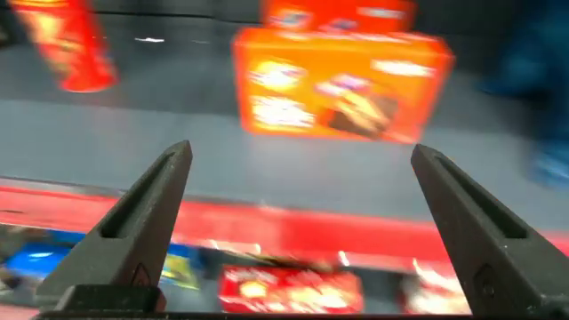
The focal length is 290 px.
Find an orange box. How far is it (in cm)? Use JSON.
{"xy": [342, 85], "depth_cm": 27.0}
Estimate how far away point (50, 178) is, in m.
0.27
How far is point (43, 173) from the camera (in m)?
0.28
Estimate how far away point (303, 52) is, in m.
0.25
